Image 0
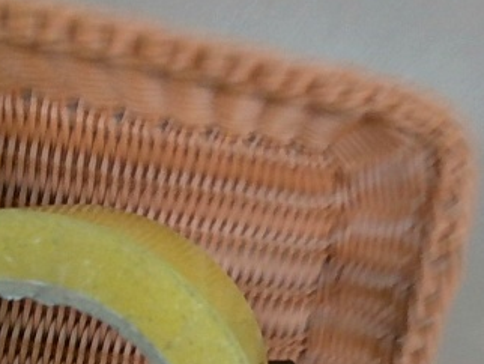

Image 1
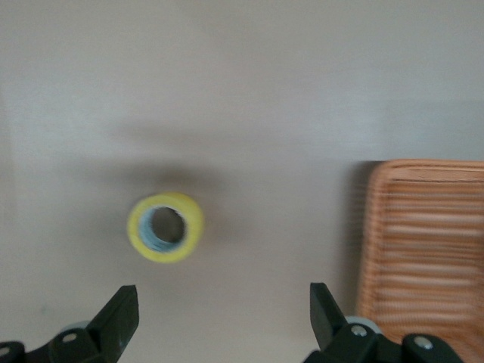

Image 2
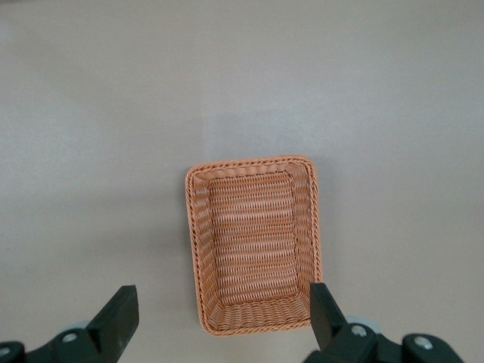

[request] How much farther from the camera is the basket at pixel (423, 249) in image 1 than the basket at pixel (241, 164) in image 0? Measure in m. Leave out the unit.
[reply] 0.199
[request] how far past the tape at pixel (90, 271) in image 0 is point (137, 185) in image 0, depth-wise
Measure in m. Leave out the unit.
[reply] 0.151
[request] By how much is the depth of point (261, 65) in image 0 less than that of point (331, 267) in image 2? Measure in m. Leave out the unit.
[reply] 0.401
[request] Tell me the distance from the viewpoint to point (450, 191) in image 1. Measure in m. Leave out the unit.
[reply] 0.464
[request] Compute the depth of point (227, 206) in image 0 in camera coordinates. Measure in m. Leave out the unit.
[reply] 0.275
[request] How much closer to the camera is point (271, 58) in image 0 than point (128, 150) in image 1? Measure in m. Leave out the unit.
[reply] 0.263
